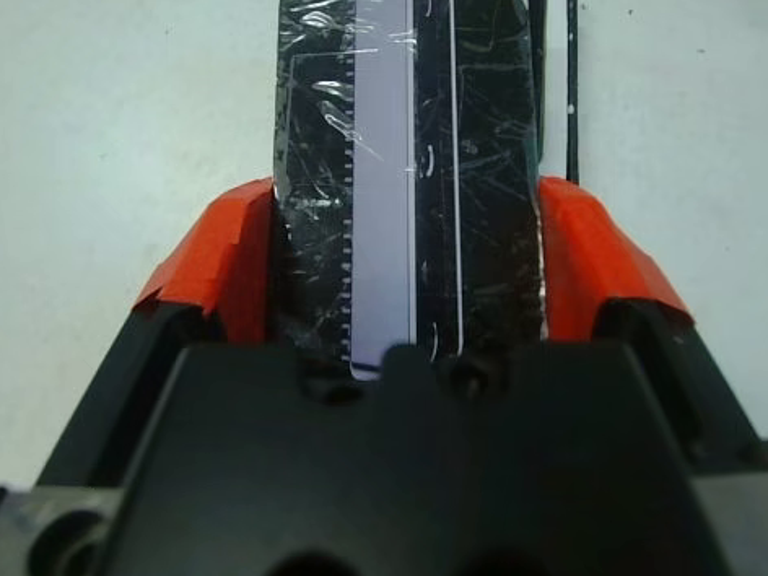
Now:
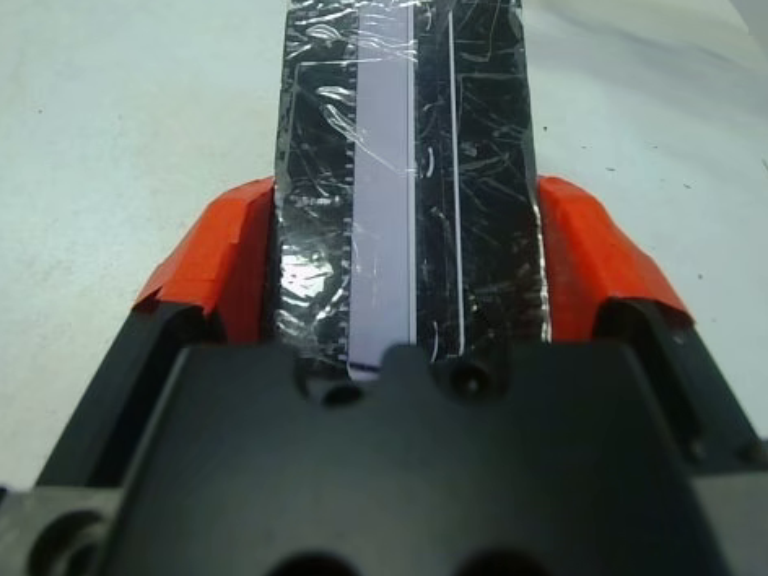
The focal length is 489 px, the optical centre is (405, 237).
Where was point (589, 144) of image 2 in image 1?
[677, 25]
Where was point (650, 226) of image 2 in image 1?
[735, 107]
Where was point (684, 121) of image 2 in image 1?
out of view
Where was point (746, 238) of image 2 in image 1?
out of view
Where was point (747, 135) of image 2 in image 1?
out of view
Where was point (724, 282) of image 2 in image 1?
out of view
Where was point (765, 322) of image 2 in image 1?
out of view
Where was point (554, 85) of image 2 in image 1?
out of view
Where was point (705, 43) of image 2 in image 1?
out of view
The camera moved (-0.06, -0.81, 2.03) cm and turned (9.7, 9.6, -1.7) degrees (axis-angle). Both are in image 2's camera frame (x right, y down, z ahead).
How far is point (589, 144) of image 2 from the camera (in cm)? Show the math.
In image 1: (677, 25)
Lens distortion: small
Without the rotation = (677, 25) rotated by (-9.7, -9.6, 1.7) degrees = (571, 135)
Shift in x = 571 - 589 = -18 px
Pixels from centre = 571 - 405 = 166 px
Depth = (focal length * move right - pixels from centre * move ahead) / shift = (489 * (-0.06) - 166 * 2.03) / (-18) = (-29.34 - 336.98) / (-18) = -366.32 / (-18) = 20.4 cm
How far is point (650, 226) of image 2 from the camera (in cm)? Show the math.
In image 1: (735, 107)
Lens distortion: small
Without the rotation = (735, 107) rotated by (-9.7, -9.6, 1.7) degrees = (622, 208)
Shift in x = 622 - 650 = -28 px
Pixels from centre = 622 - 405 = 217 px
Depth = (focal length * move right - pixels from centre * move ahead) / shift = (489 * (-0.06) - 217 * 2.03) / (-28) = (-29.34 - 440.51) / (-28) = -469.85 / (-28) = 16.8 cm
